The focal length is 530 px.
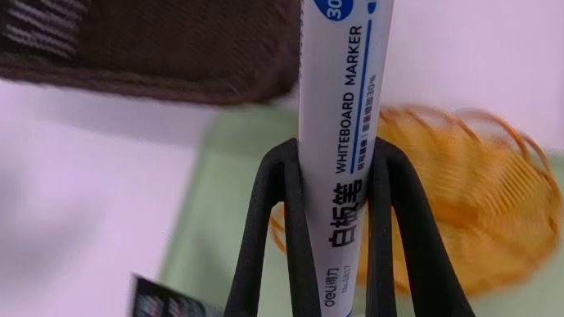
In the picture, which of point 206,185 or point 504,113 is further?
point 206,185

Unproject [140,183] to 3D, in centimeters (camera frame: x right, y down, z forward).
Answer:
(-12.5, 2.3, 46.7)

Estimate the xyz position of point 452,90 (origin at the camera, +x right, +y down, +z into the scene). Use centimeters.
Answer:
(12.4, -4.9, 39.0)

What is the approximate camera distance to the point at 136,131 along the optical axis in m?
0.49

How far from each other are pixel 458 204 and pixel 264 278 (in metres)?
0.15

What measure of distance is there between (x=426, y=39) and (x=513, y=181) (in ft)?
0.46

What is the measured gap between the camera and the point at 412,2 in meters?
0.42

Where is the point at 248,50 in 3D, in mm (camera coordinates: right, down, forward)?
(-28, -91, 452)

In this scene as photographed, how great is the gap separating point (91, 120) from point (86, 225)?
0.10 metres

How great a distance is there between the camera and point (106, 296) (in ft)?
1.46

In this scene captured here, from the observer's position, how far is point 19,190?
51.8 centimetres

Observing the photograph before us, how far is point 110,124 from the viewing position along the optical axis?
19.66 inches

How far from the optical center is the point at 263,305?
1.285 feet

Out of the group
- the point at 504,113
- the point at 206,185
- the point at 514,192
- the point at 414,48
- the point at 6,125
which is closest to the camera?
the point at 514,192

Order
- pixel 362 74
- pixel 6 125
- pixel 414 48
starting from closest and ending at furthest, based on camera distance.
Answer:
pixel 362 74 < pixel 414 48 < pixel 6 125

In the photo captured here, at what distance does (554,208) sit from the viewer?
0.30 metres

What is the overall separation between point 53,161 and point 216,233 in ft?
0.65

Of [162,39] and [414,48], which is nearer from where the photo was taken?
[414,48]

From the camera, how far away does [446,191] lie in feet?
1.16

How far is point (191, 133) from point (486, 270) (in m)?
0.27

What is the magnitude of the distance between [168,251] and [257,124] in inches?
5.01

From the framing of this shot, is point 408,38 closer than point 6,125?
Yes

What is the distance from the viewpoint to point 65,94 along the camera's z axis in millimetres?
532
